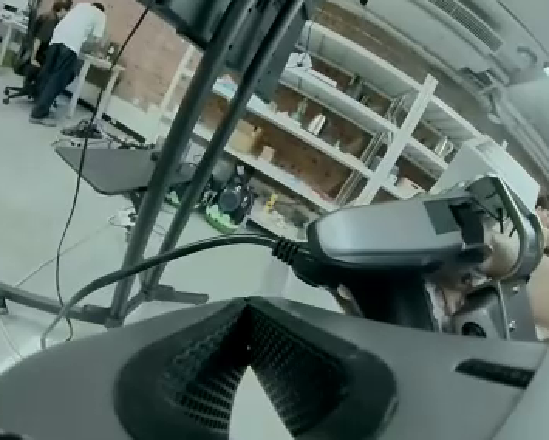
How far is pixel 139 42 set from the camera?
2.150 metres

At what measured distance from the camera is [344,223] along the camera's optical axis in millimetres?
109

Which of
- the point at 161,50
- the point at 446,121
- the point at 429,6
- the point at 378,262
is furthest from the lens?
the point at 161,50

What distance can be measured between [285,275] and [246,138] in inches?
46.19

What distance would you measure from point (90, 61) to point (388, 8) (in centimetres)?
320.0

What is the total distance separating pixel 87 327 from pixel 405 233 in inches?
39.70

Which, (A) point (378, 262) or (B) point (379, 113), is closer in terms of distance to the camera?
(A) point (378, 262)

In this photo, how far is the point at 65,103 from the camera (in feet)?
6.793

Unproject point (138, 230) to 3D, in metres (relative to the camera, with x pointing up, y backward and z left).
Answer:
(-0.033, -0.542, 0.348)

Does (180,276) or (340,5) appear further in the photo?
(340,5)

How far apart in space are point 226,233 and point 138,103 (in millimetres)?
2130

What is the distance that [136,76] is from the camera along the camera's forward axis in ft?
7.553

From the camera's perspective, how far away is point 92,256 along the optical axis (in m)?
0.931

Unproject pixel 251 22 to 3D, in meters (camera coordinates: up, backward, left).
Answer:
(0.554, -0.520, 0.051)

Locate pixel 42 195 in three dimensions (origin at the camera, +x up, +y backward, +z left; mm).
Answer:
(97, -953, 1314)

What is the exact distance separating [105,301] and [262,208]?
1.652 meters

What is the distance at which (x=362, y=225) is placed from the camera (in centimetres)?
10.8

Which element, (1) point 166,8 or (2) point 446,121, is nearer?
(1) point 166,8

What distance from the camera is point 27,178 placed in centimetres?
94.5

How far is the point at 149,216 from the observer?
1.747 feet

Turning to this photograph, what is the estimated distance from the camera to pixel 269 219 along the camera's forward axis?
7.204 feet

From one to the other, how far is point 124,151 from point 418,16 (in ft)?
8.843

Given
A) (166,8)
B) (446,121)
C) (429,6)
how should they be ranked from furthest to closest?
(446,121) > (429,6) > (166,8)
